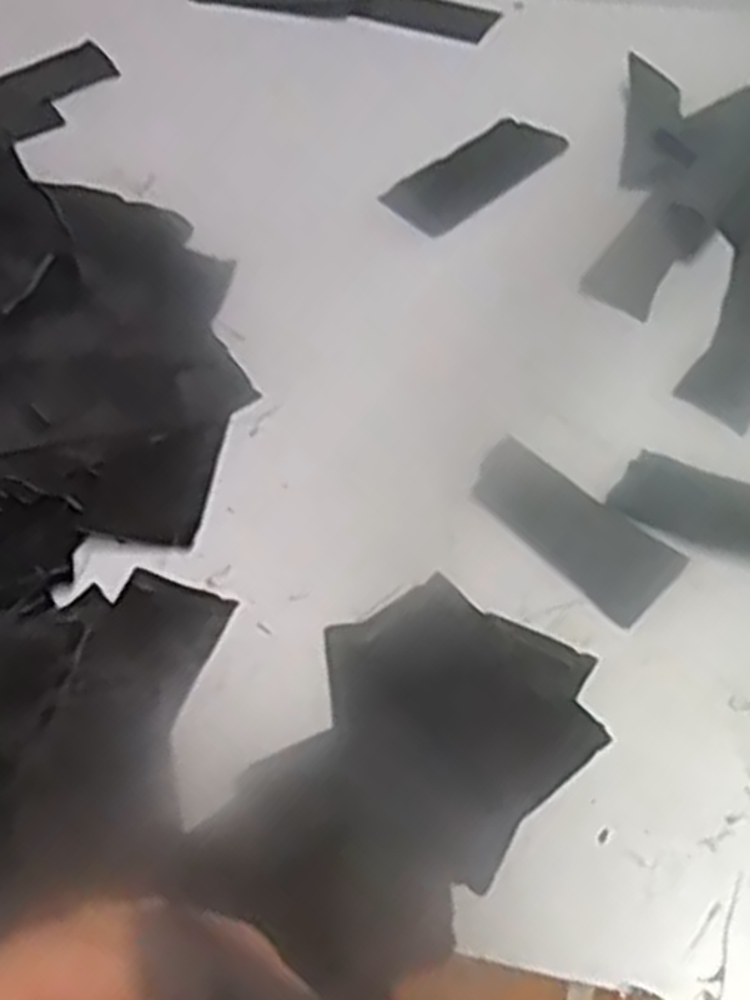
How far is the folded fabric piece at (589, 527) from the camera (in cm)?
53.3
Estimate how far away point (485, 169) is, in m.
0.709
